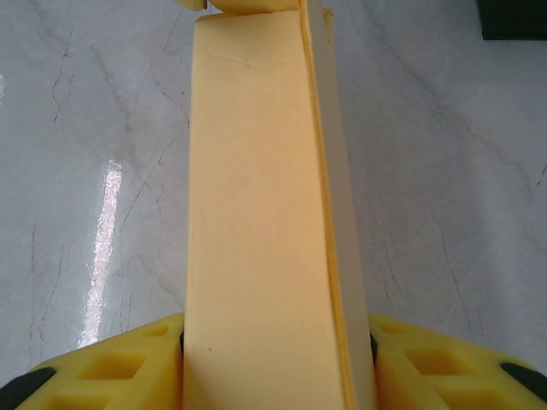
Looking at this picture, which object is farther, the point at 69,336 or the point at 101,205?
the point at 101,205

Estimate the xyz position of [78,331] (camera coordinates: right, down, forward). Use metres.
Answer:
(-0.097, 0.064, 0.169)

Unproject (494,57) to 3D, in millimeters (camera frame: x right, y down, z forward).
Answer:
(146, -97, 216)

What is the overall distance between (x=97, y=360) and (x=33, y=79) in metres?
0.23

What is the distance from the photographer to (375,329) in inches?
3.09

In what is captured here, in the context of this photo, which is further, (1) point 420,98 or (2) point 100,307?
(1) point 420,98

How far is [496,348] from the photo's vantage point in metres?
0.16

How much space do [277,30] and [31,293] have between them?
18.0 centimetres

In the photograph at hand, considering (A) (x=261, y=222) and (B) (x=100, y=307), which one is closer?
(A) (x=261, y=222)

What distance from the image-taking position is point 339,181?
85 millimetres

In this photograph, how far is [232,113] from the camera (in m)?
0.09

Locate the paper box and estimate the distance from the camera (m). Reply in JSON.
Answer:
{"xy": [257, 214], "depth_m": 0.077}

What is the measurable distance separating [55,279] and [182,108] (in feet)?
0.40

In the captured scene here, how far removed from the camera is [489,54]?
21.7 centimetres

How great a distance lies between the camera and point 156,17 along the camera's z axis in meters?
0.23

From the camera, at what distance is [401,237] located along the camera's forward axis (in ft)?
0.59

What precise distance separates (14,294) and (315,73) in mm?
190

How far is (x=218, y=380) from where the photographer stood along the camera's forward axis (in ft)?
0.22
